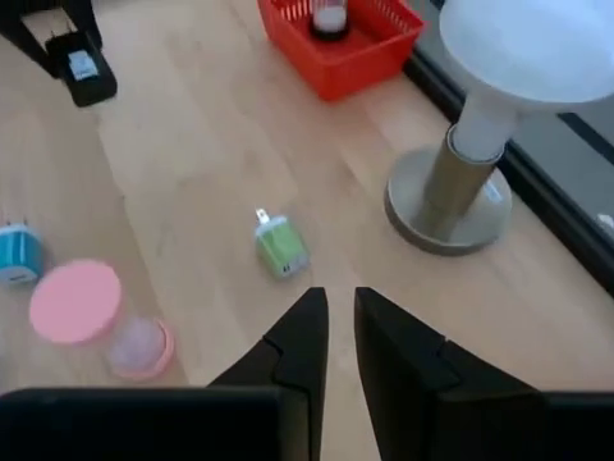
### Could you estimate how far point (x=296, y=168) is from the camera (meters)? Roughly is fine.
0.36 meters

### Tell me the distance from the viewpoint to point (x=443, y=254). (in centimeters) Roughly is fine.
32 centimeters

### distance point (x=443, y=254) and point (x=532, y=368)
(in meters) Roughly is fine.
0.10 meters

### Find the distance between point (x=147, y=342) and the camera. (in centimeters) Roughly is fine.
25 centimeters

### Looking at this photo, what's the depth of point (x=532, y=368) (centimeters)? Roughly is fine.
28 centimeters

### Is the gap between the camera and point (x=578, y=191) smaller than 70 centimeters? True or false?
false

